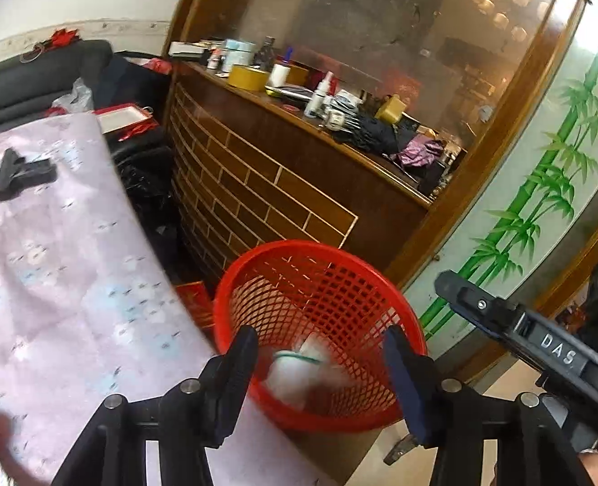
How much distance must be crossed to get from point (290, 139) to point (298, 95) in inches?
4.76

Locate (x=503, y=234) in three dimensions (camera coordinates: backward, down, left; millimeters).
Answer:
(-470, -24, -428)

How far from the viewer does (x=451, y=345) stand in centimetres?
60.3

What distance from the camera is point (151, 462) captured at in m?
0.128

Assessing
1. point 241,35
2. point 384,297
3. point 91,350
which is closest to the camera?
point 91,350

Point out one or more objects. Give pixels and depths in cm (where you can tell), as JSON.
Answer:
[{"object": "floral cloth", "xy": [52, 284]}, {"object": "bamboo-painted panel", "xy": [549, 176], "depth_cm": 36.7}, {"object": "cluttered wooden counter", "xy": [323, 108]}, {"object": "red mesh waste basket", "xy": [360, 316]}, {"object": "black clip", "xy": [23, 176]}]

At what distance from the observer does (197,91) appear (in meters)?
0.774

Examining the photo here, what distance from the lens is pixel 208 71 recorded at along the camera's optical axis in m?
0.712

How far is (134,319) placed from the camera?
8.11 inches

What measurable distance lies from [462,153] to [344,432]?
0.510 meters

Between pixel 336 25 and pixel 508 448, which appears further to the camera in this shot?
pixel 336 25

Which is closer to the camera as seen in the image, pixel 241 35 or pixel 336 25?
pixel 336 25

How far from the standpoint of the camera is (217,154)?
0.748 meters

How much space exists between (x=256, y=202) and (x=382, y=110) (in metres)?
0.377

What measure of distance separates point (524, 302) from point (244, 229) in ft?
2.386

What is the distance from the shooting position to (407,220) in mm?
483

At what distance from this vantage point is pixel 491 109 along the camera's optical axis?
0.423 metres

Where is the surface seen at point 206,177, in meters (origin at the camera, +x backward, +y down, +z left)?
(-0.816, -0.204, 0.288)
